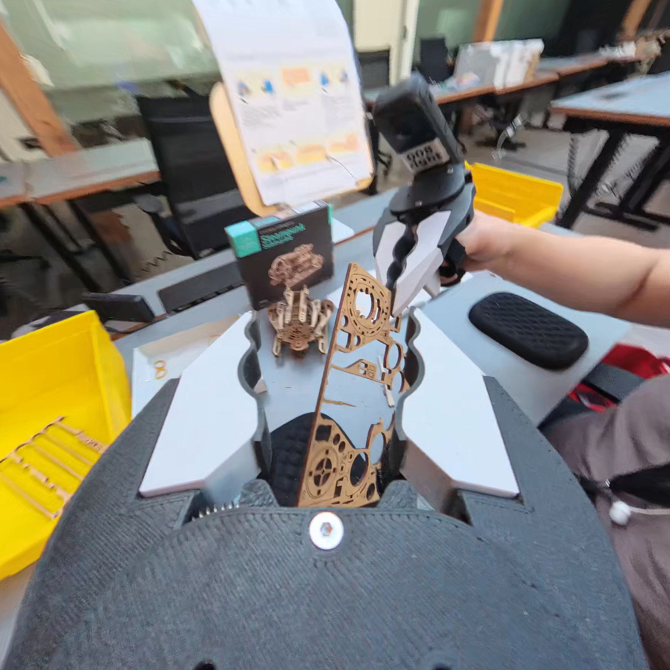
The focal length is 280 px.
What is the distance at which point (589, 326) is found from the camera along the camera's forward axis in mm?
514

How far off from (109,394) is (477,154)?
4426mm

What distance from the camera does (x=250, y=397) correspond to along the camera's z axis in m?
0.082

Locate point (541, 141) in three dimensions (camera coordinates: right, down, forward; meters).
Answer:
(2.644, -2.479, 3.594)

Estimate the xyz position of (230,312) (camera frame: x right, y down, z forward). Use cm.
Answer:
(-21.9, -4.7, 58.9)

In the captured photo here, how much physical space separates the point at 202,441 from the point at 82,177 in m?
1.986

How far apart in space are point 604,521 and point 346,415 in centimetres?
30.1

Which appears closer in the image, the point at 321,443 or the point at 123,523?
the point at 123,523

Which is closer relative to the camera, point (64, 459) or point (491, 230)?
point (491, 230)

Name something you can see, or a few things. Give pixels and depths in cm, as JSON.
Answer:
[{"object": "board", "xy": [290, 98], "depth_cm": 55.8}, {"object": "dark kit box", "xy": [282, 253], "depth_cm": 53.5}, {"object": "thin laser-cut wooden sheet", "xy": [357, 366], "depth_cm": 19.9}, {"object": "yellow bin", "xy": [54, 399], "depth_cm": 46.1}, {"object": "grey table", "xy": [362, 399], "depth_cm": 43.8}, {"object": "partly built wooden model", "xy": [299, 326], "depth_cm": 46.3}]

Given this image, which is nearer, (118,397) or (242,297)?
(118,397)

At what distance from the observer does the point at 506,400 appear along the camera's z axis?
8.1cm

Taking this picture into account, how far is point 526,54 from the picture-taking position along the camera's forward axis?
258.8cm

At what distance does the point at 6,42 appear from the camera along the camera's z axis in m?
1.591

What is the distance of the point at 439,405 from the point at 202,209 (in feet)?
5.130

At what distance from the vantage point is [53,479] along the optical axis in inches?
14.72

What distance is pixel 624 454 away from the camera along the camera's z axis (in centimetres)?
30.1

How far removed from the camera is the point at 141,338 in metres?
0.553
